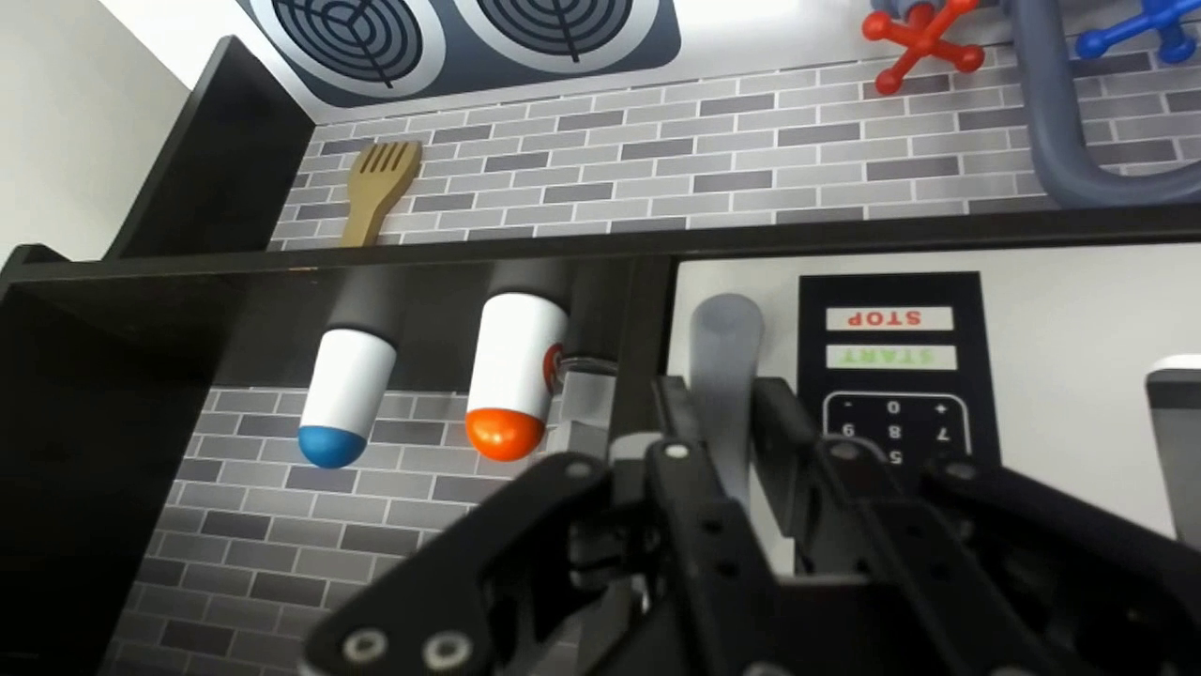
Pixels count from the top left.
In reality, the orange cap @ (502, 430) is 2cm wide.
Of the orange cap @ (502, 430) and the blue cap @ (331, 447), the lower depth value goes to the orange cap.
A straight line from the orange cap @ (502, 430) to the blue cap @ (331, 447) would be 10cm long.
